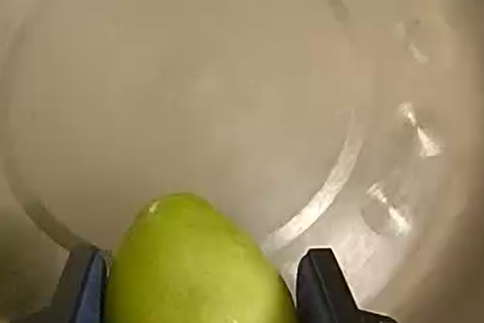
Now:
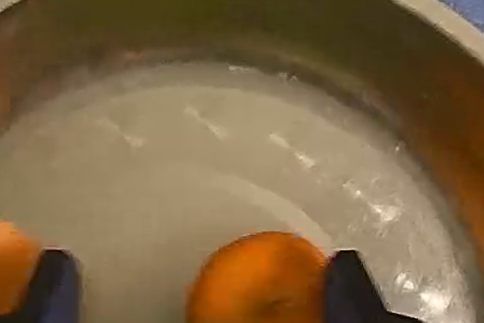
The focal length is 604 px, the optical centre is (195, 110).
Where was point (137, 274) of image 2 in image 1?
[156, 5]
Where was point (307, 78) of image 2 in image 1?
out of view
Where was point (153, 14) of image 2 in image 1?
out of view
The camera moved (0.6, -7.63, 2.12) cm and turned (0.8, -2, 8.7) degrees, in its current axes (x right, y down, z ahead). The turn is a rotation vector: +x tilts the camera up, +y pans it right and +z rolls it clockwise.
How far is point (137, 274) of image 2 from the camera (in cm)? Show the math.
Match in image 1: (156, 5)
Lens distortion: small
Corrected for the turn = (156, 5) rotated by (-0.8, 2, -8.7) degrees = (162, 19)
Parallax in y = 19 − 274 = -255 px
Pixels from centre = 19 − 110 = -91 px
Depth = (focal length × move down − pixels from centre × move ahead) ÷ parallax = (604 × (-7.63) − (-91) × 2.12) ÷ (-255) = (-4608.52 − (-192.92)) ÷ (-255) = -4415.6 ÷ (-255) = 17.3 cm
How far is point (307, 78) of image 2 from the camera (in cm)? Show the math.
Match in image 1: out of view, so can't triangulate
Depth ≈ 17.1 cm
